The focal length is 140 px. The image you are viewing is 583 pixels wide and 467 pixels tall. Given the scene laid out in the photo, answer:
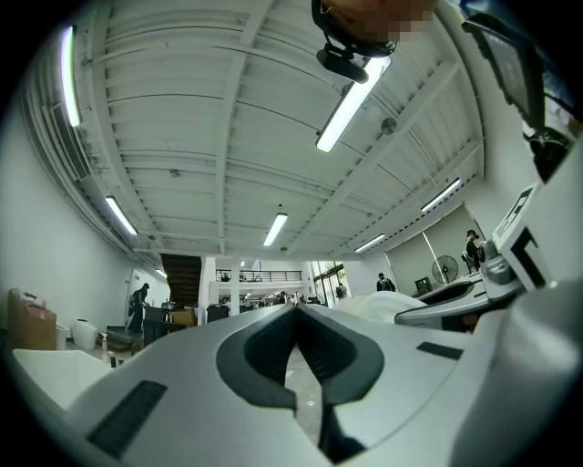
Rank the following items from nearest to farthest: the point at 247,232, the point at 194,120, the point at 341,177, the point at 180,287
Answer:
the point at 194,120
the point at 341,177
the point at 247,232
the point at 180,287

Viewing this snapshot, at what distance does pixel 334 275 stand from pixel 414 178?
18.563 feet

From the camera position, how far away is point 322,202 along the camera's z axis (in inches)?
103.71

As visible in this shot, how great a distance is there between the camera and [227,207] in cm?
240.8

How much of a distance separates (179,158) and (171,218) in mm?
1591

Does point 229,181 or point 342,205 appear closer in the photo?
point 229,181

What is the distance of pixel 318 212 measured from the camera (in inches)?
112.44

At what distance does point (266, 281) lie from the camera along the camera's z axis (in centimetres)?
659.3

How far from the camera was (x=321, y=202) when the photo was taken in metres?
2.630

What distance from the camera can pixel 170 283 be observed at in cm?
372.7

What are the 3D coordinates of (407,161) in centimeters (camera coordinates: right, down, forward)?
(203.4, -128.8, 185.3)

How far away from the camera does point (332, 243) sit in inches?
177.48

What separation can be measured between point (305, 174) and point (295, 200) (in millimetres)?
583

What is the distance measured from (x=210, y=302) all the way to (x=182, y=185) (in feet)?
12.221

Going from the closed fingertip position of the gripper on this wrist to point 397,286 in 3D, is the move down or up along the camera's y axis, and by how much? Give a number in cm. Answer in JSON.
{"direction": "down", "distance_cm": 201.6}

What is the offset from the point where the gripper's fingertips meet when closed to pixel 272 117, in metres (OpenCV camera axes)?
(-0.230, -1.356, 1.140)

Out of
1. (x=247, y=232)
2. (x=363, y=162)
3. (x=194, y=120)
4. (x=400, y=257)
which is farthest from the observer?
(x=400, y=257)

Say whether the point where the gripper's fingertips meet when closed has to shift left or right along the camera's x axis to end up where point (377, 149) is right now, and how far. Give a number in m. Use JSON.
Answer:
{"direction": "right", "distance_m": 1.183}

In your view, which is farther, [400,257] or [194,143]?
[400,257]

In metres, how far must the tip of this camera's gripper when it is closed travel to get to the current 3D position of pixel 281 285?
7.078

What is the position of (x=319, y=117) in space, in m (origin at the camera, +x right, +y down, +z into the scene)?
(0.304, -1.351, 1.289)

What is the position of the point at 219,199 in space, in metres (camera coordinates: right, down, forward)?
(-1.169, -0.558, 1.999)

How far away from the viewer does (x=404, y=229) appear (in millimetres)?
4292

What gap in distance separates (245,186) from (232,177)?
255 mm

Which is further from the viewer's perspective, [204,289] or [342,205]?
[204,289]

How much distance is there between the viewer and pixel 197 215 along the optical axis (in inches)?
96.74

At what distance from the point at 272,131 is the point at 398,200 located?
3.152m
